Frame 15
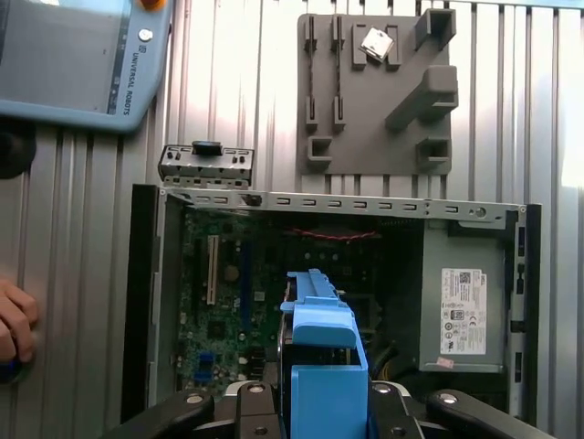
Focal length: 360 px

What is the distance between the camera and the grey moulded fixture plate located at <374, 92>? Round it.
About 19 in.

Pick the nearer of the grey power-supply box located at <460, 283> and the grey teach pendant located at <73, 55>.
The grey power-supply box is closer.

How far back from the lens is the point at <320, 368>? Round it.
That's 4 in.

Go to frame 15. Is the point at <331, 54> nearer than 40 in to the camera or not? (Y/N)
Y

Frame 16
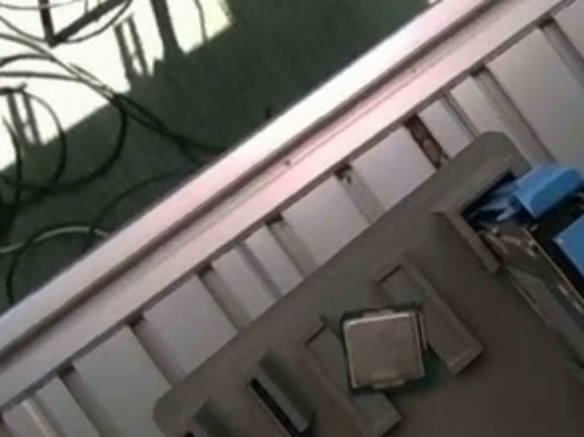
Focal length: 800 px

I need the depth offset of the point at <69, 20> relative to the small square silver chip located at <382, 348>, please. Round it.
About 36 in.

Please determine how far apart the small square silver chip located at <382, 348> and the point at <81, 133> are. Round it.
Around 40 in.

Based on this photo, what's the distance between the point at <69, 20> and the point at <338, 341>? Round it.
Close to 41 in.

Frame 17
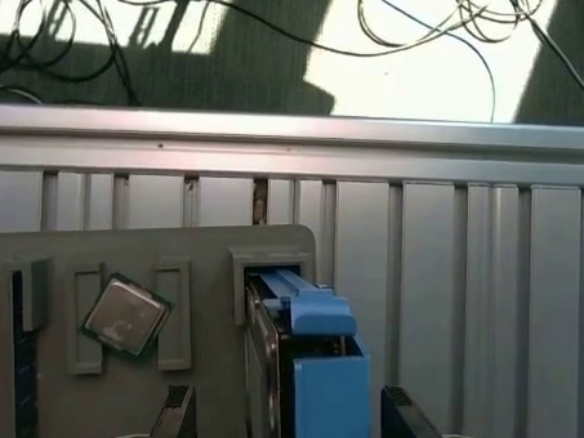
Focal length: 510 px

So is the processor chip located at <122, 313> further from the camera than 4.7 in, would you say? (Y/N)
Y

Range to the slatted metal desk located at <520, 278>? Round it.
Looks like 12 in.

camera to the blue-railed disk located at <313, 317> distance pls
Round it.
Roughly 5 in.

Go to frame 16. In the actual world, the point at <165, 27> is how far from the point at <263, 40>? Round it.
It's about 6 in.

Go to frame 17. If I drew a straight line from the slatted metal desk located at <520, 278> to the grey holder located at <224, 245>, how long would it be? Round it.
Roughly 7 in in a straight line.

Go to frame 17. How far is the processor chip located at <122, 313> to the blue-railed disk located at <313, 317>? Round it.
6 in or so.

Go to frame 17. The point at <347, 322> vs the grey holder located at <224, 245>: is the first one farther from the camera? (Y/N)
N

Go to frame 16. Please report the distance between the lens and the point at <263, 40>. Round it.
49 in or so.

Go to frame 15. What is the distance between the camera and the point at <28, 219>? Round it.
Roughly 18 in.

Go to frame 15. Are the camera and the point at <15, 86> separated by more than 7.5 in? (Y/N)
Y

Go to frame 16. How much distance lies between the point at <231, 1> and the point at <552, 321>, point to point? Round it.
I'd say 40 in.

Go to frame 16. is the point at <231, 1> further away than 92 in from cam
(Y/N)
N

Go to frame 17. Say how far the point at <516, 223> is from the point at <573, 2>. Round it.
I get 47 in.

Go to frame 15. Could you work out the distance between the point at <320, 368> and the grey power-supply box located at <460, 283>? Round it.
Around 10 in.

